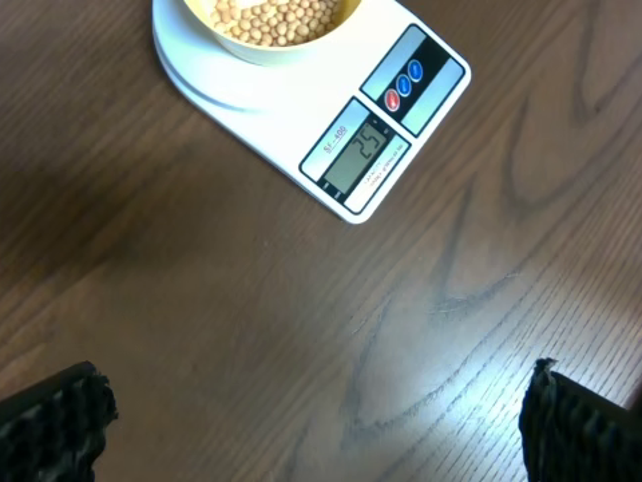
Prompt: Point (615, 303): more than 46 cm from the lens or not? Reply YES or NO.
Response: NO

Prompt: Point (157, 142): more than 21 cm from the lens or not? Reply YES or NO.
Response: YES

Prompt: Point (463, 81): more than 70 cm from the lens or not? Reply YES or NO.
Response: NO

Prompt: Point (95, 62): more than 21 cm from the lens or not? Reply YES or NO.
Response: YES

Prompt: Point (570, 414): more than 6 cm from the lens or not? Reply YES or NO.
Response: YES

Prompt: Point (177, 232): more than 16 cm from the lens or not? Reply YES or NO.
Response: YES

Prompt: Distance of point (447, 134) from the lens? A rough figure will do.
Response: About 34 cm

